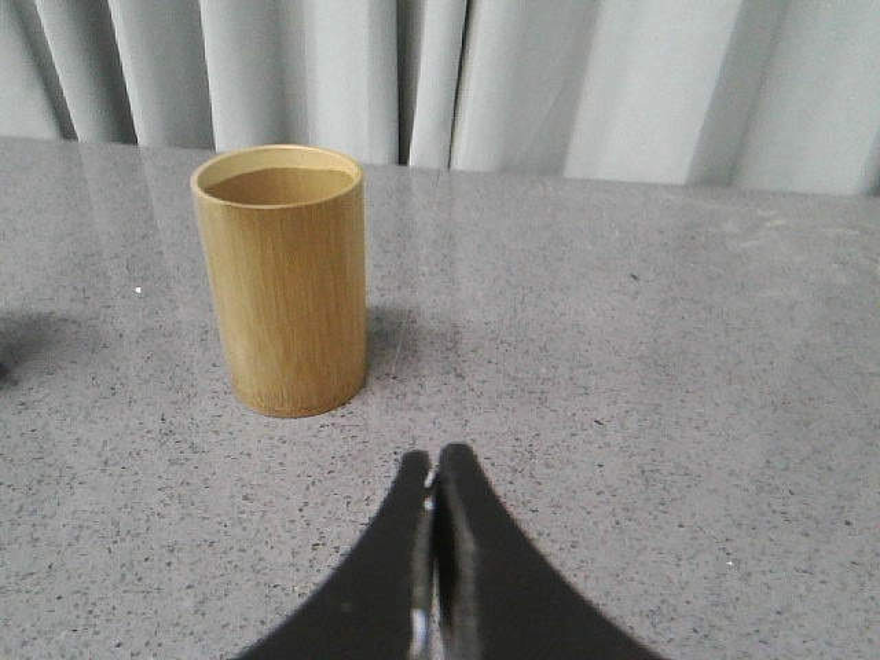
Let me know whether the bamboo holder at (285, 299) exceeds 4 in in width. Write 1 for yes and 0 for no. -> 0
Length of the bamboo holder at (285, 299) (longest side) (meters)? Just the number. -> 0.146
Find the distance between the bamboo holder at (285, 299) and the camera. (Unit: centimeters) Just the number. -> 32.9
